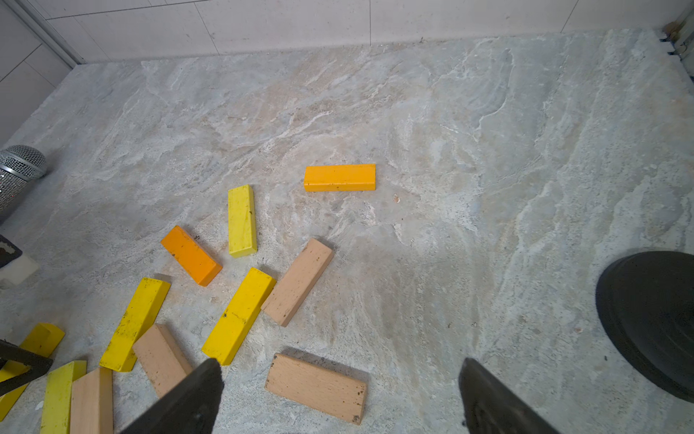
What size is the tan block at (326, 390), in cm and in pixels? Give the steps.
Physical size: about 8.9 cm
Edges: (269, 371), (364, 404)
Size in pixels = sqrt((364 - 269)^2 + (404 - 371)^2) = 101 px
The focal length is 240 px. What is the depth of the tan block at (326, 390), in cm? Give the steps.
Depth = focal length * physical size / size in pixels = 240 * 8.9 / 101 = 21.1 cm
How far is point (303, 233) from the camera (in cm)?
30.0
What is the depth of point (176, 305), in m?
0.286
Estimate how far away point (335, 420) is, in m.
0.214
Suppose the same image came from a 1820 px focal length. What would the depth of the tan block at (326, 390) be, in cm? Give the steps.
Depth = focal length * physical size / size in pixels = 1820 * 8.9 / 101 = 160.4 cm
